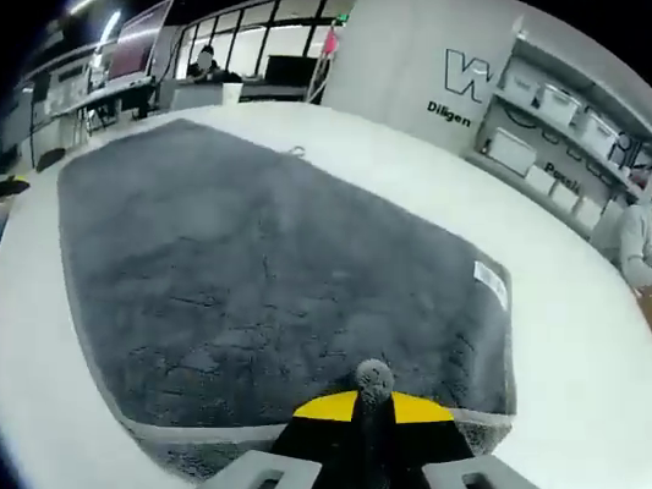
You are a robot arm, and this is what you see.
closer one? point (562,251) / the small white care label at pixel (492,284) small white care label at pixel (492,284)
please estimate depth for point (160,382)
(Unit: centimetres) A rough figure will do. 10
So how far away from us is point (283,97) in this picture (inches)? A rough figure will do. 95
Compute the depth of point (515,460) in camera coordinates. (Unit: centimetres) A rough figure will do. 8
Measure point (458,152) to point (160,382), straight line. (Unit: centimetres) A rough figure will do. 268
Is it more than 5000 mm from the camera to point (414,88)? no
